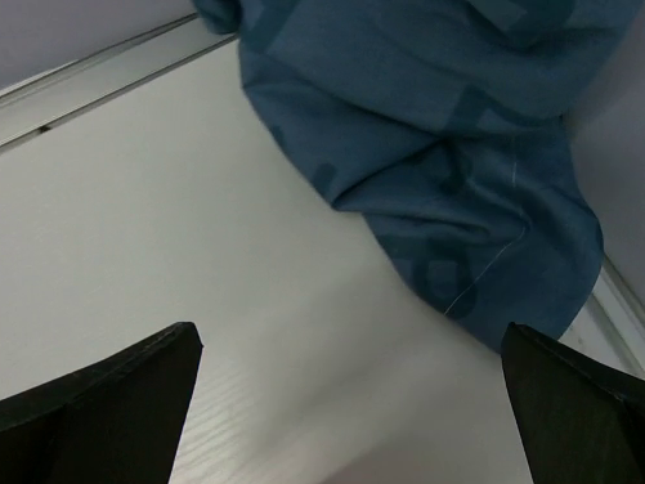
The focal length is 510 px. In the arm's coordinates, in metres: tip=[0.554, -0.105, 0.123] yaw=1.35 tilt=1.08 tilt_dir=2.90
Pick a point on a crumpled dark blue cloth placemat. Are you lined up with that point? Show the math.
Crumpled dark blue cloth placemat: pixel (455, 125)
Spot straight below the gripper: (341, 354)
Error right in the image ≈ 0.051 m
Error up in the image ≈ 0.098 m
Image right, in the arm's axes = (cos(yaw), sin(yaw)) = (cos(1.35), sin(1.35)) = (0.219, 0.976)
Image up, in the arm's axes = (-sin(yaw), cos(yaw)) = (-0.976, 0.219)
Move = error right · image right + error up · image up = 0.051 · (0.219, 0.976) + 0.098 · (-0.976, 0.219) = (-0.084, 0.071) m
Goal = tip + move = (0.554, -0.105) + (-0.084, 0.071) = (0.470, -0.034) m
Distance to move = √((-0.084)² + 0.071²) = 0.110 m
Lined up (within 0.02 m)? 0.110 ≥ 0.02, so no
